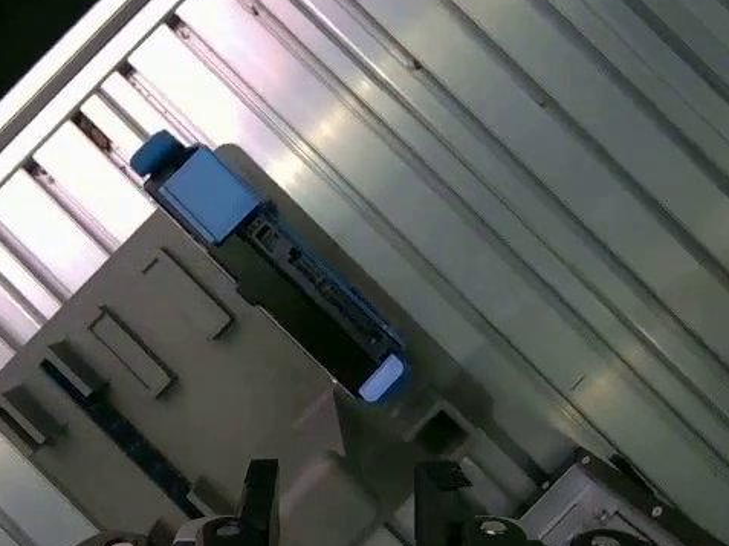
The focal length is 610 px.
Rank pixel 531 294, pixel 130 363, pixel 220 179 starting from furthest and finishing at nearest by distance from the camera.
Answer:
pixel 531 294 > pixel 130 363 > pixel 220 179

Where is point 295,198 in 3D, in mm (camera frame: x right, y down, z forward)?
(-41, -44, 352)

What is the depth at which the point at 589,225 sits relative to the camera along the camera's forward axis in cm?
36.7

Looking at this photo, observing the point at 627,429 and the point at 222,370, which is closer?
the point at 222,370

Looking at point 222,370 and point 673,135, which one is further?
point 673,135

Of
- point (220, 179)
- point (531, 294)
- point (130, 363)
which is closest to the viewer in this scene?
point (220, 179)

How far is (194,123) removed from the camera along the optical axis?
13.67 inches

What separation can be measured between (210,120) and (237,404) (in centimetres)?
16.6

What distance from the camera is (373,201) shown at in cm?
35.7

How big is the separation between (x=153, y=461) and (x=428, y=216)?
20.8 centimetres

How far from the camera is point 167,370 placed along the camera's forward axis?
33.5cm

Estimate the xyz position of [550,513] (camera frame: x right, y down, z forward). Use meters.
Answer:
(0.104, 0.135, 0.354)

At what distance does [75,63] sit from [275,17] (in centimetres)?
12.2

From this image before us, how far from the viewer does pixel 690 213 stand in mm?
372

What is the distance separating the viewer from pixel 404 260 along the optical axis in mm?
358

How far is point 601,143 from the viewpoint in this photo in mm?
367

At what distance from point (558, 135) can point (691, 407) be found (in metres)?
0.178

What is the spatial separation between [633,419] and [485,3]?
0.260 m

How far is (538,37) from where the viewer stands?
36.4 cm

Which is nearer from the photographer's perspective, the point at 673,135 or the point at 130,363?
the point at 130,363

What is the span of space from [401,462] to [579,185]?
7.56 inches

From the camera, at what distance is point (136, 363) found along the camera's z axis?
32.9 cm

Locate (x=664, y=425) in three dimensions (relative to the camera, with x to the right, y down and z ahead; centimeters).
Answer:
(17.5, 8.9, 37.2)
